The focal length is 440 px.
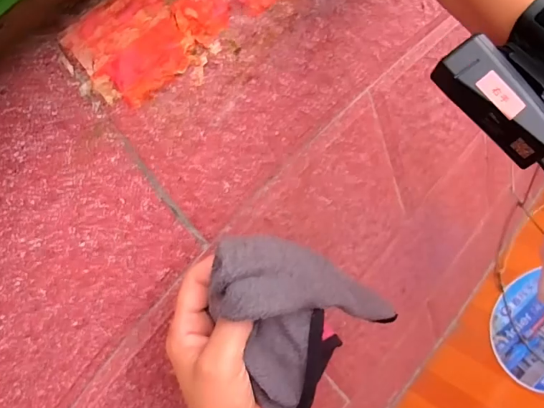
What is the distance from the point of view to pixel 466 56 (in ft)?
0.625

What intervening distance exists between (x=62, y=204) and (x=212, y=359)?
0.124m

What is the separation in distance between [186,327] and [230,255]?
0.058 metres

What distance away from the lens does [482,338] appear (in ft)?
2.335

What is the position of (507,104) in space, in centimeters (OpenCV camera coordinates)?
(10.8, -5.0, 18.4)

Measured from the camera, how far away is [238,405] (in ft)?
0.745

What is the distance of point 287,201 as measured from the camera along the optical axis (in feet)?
1.196

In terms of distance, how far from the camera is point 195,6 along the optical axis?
0.248 meters

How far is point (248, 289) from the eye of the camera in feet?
0.739

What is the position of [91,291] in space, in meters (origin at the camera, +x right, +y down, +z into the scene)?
(-0.119, 0.052, 0.267)

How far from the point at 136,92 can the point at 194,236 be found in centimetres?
11.2

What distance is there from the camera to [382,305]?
0.986 feet

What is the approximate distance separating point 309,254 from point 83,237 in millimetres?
139

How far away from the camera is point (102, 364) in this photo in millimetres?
288

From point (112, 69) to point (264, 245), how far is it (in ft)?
0.433

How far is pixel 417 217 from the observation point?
0.526 m

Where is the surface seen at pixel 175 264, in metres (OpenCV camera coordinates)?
(-0.069, 0.042, 0.308)
